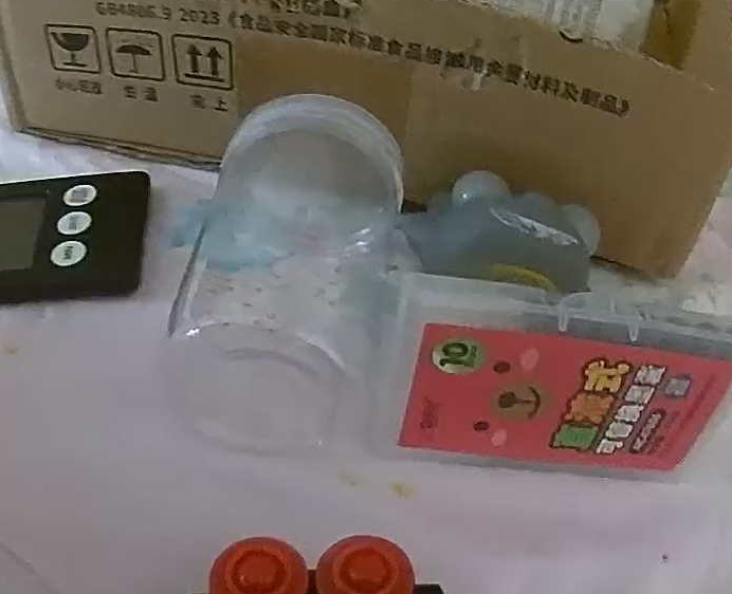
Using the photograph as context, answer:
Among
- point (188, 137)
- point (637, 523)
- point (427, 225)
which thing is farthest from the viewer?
point (188, 137)

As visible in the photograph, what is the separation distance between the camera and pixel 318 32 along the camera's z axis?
22.2 cm

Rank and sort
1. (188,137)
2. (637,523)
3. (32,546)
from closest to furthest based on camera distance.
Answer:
(32,546) < (637,523) < (188,137)

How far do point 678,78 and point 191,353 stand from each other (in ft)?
0.483

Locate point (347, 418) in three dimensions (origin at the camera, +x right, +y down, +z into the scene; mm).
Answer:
(-5, 32, 204)

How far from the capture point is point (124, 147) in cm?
27.2

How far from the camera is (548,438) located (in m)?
0.189

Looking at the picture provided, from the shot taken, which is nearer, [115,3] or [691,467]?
[691,467]

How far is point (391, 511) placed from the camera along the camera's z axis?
18.7cm

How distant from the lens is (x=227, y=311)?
0.169m

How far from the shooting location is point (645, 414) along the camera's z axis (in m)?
0.182

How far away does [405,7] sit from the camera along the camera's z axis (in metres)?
0.210

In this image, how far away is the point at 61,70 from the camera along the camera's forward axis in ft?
0.829

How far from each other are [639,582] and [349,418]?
0.284ft

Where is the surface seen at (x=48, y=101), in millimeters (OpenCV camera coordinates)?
(-112, -75, 264)

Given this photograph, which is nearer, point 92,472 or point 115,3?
point 92,472

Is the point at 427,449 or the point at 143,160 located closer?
the point at 427,449

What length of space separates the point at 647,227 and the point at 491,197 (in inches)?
2.25

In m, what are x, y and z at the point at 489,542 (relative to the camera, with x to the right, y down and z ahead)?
(0.031, 0.059, 0.184)

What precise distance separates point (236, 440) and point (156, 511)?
0.089 ft

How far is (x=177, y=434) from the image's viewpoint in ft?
0.642

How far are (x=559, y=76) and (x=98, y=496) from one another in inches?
6.50

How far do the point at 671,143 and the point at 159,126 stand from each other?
0.164 m
